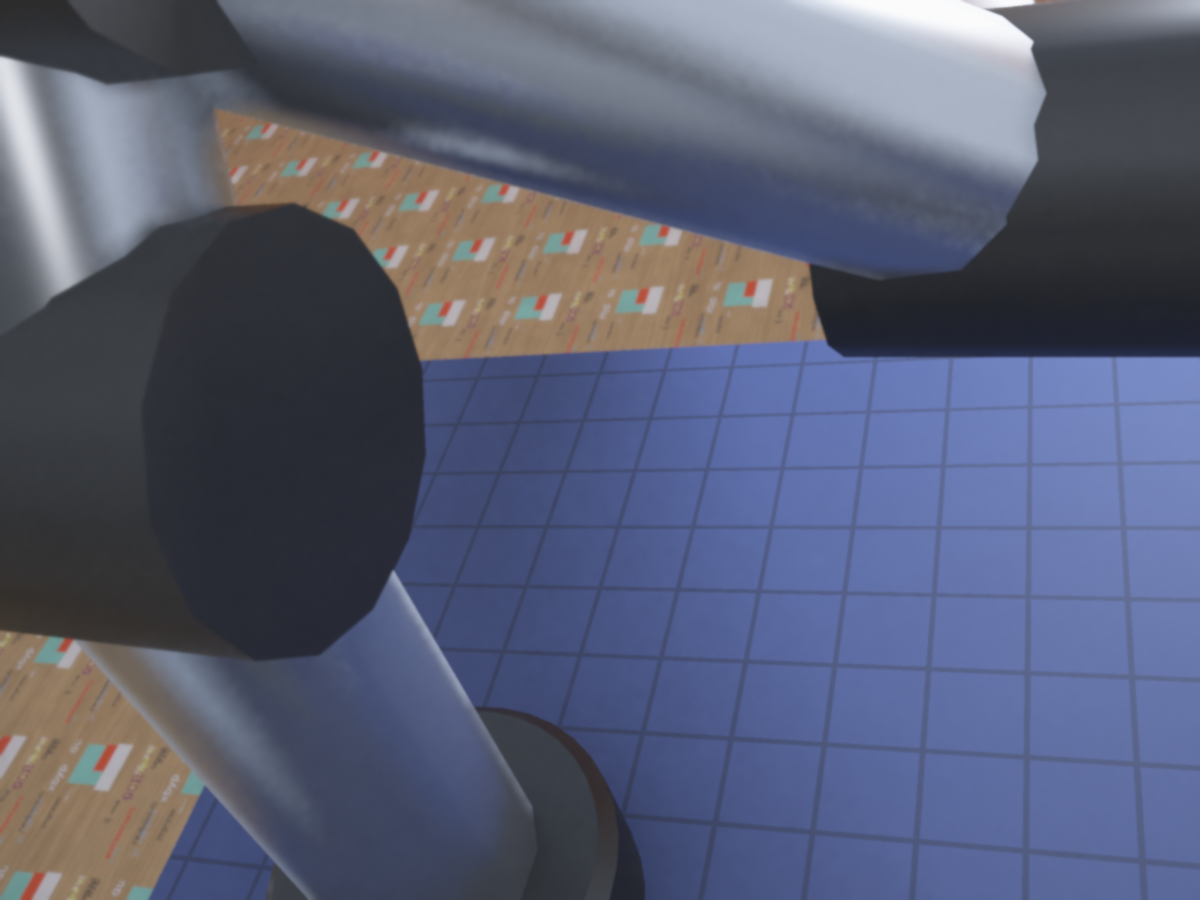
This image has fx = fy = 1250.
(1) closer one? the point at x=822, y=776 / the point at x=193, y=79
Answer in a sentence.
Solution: Between the point at x=822, y=776 and the point at x=193, y=79, the one closer to the camera is the point at x=193, y=79.
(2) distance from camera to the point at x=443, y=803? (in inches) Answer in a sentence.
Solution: The distance between the lens and the point at x=443, y=803 is 10.3 inches.
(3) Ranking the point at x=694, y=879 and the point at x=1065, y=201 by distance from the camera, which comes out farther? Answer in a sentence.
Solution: From the camera's viewpoint, the farther of the point at x=694, y=879 and the point at x=1065, y=201 is the point at x=694, y=879.
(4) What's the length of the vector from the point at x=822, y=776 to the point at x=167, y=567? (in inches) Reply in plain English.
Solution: Straight-line distance, the point at x=822, y=776 to the point at x=167, y=567: 8.5 inches.
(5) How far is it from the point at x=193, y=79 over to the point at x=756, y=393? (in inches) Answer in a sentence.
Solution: From the point at x=193, y=79 to the point at x=756, y=393 it is 11.5 inches.
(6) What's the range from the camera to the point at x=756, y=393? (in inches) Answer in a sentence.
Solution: The distance between the lens and the point at x=756, y=393 is 17.7 inches.
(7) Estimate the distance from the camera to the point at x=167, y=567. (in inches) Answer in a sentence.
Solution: Looking through the camera, the point at x=167, y=567 is about 6.6 inches away.
